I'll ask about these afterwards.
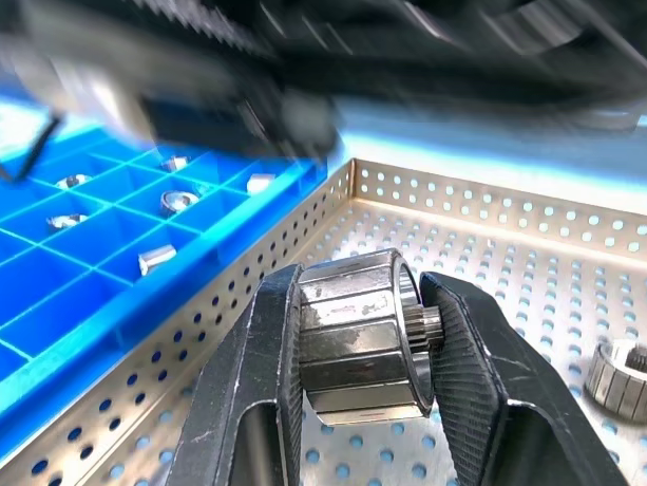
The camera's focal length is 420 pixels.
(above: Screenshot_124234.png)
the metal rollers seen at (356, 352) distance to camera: 8.0 centimeters.
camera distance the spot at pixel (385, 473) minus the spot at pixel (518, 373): 12.2 centimeters.
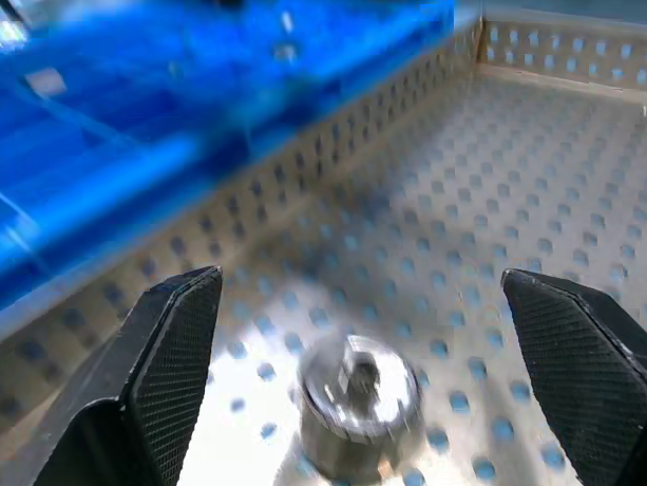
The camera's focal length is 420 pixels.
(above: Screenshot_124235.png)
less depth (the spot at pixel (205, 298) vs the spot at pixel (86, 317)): The spot at pixel (205, 298).
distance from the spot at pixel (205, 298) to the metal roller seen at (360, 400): 7.3 centimeters.
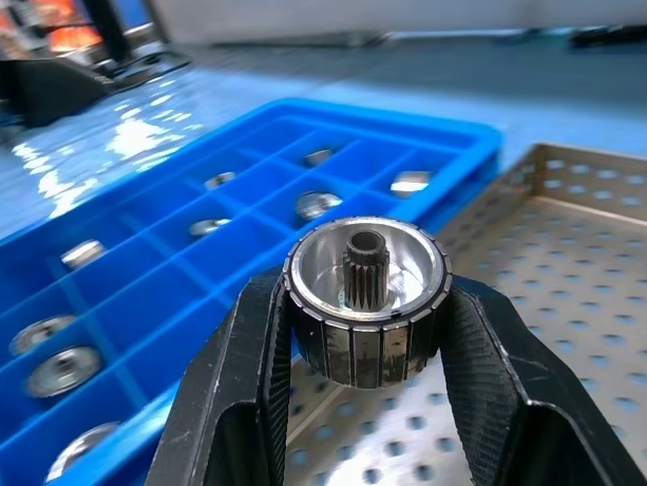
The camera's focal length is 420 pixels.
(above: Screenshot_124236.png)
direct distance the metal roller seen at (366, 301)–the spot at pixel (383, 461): 11.3 centimeters.
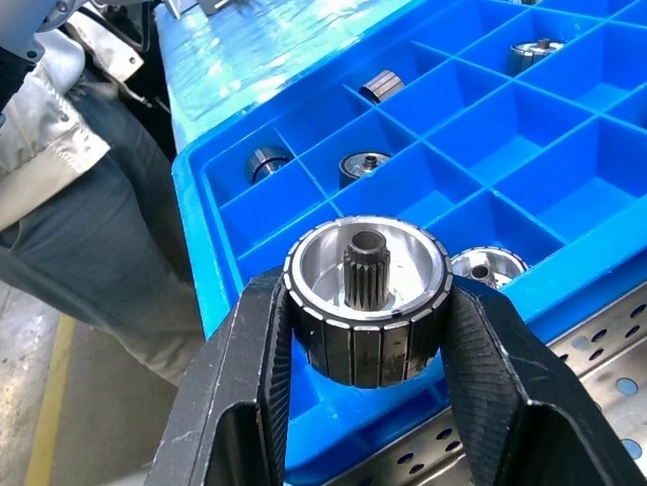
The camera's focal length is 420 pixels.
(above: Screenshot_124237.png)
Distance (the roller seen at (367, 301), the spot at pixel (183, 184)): 18.1 centimeters.
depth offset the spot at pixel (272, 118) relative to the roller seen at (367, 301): 18.4 centimeters.
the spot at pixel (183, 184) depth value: 23.5 centimeters.
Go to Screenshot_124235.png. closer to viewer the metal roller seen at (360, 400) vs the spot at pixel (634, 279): The metal roller seen at (360, 400).
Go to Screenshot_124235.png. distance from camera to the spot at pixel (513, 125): 27.9 centimeters.
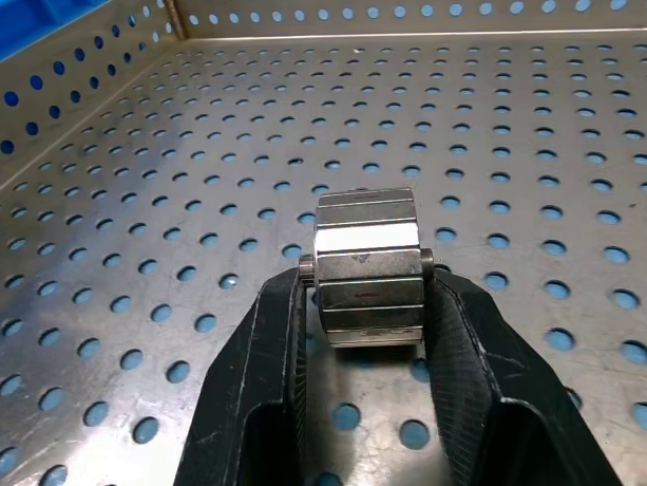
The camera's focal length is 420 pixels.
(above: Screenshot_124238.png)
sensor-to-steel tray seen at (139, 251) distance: 13.8 centimeters.
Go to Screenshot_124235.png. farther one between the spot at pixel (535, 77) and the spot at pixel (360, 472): The spot at pixel (535, 77).
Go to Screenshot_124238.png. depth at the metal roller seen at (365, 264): 8.7 centimeters.
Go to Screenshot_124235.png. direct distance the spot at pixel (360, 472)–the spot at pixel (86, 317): 10.6 centimeters.
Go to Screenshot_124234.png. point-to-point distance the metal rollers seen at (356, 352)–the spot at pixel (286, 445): 2.4 centimeters.
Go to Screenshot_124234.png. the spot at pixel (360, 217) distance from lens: 37.1 centimeters.
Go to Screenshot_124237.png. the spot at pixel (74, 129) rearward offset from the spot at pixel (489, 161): 23.4 centimeters.
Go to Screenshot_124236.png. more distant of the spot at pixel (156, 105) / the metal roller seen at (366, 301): The spot at pixel (156, 105).
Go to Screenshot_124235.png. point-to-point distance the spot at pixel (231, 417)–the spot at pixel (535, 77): 32.3 centimeters.
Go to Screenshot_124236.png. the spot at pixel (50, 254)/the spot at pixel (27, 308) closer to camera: The spot at pixel (27, 308).
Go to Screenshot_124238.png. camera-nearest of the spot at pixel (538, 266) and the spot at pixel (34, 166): The spot at pixel (538, 266).
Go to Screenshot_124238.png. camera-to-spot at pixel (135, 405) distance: 10.0 centimeters.
